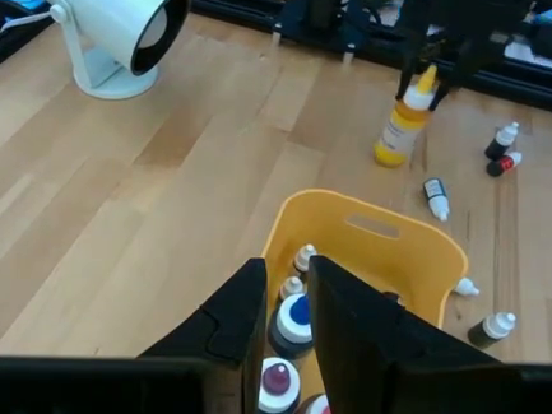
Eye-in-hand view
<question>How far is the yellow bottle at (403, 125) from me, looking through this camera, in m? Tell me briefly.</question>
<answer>It's 0.434 metres away.</answer>
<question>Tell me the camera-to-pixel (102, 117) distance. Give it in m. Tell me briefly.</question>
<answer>It's about 0.468 metres away.</answer>
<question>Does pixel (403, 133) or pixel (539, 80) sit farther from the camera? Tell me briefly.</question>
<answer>I'd go with pixel (539, 80).</answer>
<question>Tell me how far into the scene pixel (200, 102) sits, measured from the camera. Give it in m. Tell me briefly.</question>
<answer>It's roughly 0.506 metres from the lens.</answer>
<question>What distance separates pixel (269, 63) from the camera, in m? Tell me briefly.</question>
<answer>0.575 metres, roughly.</answer>
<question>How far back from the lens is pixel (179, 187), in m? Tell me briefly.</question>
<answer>Around 0.421 metres.</answer>
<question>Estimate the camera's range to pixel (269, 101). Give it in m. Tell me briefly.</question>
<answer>Estimated at 0.525 metres.</answer>
